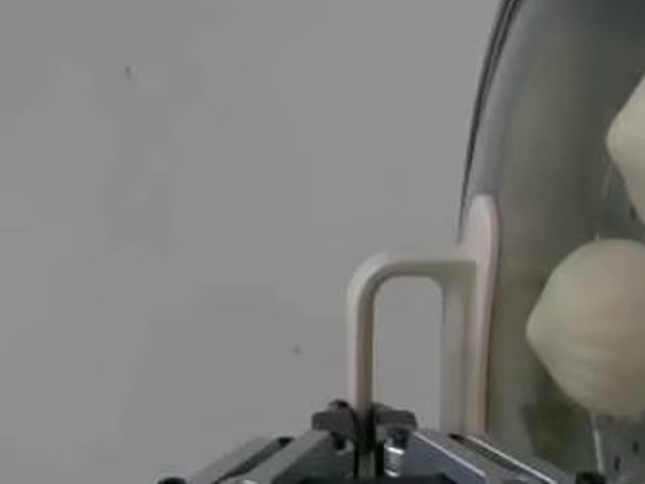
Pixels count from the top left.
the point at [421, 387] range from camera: 53.9 cm.
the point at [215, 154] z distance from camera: 51.6 cm.
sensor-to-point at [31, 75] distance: 51.2 cm.
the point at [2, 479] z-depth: 55.1 cm.
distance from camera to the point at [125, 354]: 53.7 cm.
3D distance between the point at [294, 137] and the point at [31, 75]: 21.6 cm.
